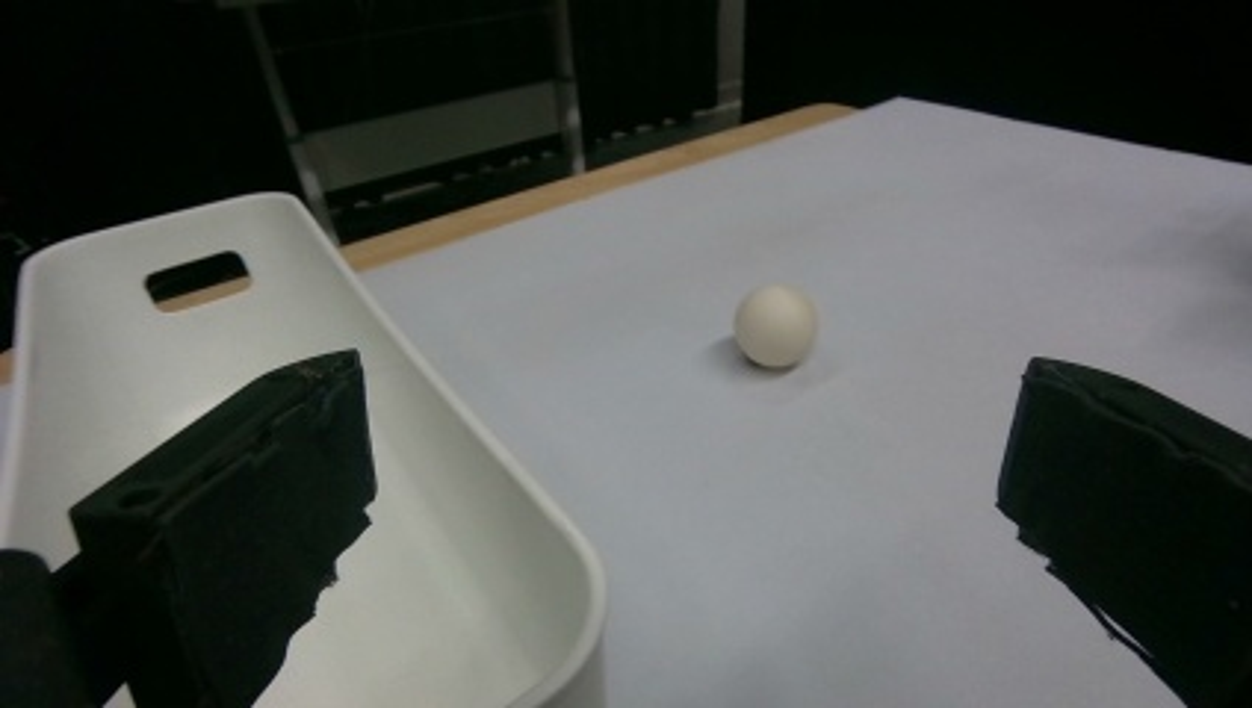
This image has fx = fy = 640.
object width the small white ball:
3.8 cm
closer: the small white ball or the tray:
the tray
